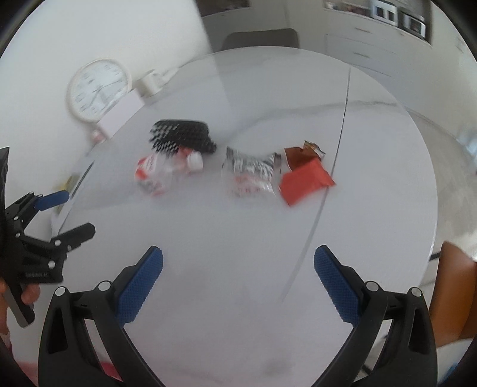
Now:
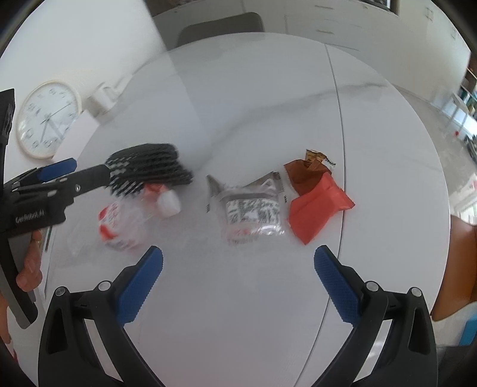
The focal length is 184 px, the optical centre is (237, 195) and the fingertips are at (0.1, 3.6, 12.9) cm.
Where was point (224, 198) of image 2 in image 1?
[235, 156]
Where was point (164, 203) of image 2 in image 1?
[191, 160]
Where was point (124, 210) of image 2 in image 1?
[160, 160]
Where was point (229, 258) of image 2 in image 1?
[230, 205]
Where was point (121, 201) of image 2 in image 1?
[159, 154]
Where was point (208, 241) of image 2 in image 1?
[217, 191]
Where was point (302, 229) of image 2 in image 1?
[289, 194]
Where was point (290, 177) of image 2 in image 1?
[287, 158]
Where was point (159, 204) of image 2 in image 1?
[188, 160]
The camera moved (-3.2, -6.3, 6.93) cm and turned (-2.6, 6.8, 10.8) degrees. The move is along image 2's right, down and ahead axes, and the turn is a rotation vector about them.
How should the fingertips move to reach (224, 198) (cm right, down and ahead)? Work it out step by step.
In image 1: (235, 156)
Lens distortion: small
With the camera's turn undone = (235, 156) rotated by (2.6, -6.8, -10.8) degrees = (205, 150)
Parallax in y = 150 − 198 = -48 px
Pixels from centre = 150 − 195 = -45 px
Depth = (focal length × move down − pixels from centre × move ahead) ÷ parallax = (184 × (-6.3) − (-45) × 6.93) ÷ (-48) = (-1159.2 − (-311.85)) ÷ (-48) = -847.35 ÷ (-48) = 17.7 cm
Right of the camera = (x − centre x) × depth ÷ focal length = (224 − 237) × 17.7 ÷ 184 = -1.3 cm
Down from the camera = (y − centre y) × depth ÷ focal length = (198 − 195) × 17.7 ÷ 184 = 0.3 cm
From the fingertips = (right, down, depth) − fingertips = (-1.3, 0.3, 17.7) − (0.1, 3.6, 12.9) = (-1.4, -3.3, 4.8) cm
Would closing now pinch that exact spot? no
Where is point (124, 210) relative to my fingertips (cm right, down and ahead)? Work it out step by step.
In image 1: (160, 160)
Lens distortion: too large to triangulate
Estimated depth ≈ 20.5 cm
Right of the camera ≈ -14.6 cm
Down from the camera ≈ 1.9 cm
From the fingertips = (right, down, depth) − fingertips = (-14.6, 1.9, 20.5) − (0.1, 3.6, 12.9) = (-14.7, -1.7, 7.6) cm
Would closing now pinch that exact spot? no
